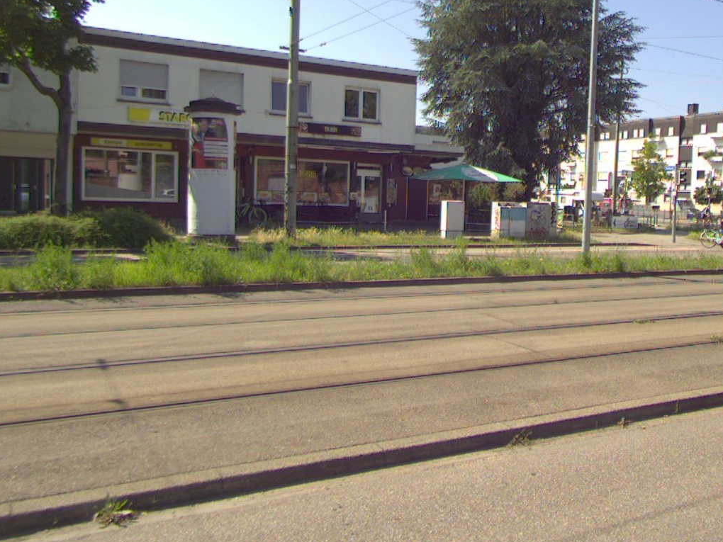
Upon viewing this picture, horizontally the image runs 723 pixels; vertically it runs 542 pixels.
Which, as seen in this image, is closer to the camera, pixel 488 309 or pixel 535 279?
pixel 488 309

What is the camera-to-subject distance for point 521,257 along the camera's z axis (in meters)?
14.2

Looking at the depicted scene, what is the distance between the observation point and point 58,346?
686cm

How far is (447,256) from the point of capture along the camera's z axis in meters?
13.4

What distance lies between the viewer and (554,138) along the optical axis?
46134 millimetres

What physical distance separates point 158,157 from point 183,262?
1985 centimetres

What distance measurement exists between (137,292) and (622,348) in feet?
21.6

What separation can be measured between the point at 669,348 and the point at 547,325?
1.53m

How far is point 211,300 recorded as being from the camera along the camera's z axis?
9711 mm

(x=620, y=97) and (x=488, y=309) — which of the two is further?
(x=620, y=97)

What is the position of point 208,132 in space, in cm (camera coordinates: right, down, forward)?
(-446, -393, 2082)

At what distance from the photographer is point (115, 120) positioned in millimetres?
26277

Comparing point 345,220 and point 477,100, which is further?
point 477,100

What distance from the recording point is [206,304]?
9.42m

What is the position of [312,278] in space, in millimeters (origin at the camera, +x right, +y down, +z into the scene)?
(-763, 115, 11416)

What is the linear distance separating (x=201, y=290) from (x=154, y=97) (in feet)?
60.2

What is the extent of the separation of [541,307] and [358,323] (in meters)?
2.95

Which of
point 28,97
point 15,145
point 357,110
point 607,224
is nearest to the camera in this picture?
point 28,97

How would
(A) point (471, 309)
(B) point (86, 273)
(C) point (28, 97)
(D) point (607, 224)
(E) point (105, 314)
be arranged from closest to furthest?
(E) point (105, 314) < (A) point (471, 309) < (B) point (86, 273) < (C) point (28, 97) < (D) point (607, 224)

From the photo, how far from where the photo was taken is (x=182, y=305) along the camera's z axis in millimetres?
9451

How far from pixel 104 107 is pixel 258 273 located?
17.7m

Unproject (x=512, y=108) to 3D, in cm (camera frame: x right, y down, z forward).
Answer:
(932, -960, 4188)

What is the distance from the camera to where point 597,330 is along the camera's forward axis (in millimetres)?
8151
